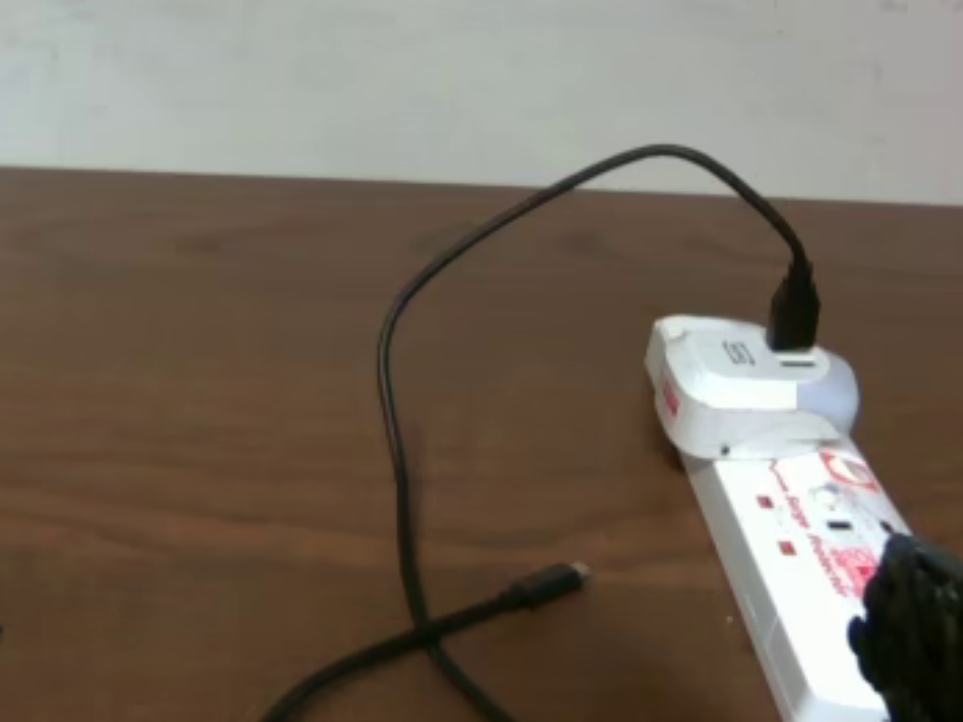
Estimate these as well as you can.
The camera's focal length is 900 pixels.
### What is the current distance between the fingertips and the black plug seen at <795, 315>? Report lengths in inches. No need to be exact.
11

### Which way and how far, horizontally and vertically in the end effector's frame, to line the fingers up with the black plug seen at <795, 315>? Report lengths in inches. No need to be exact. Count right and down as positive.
[6, 3]

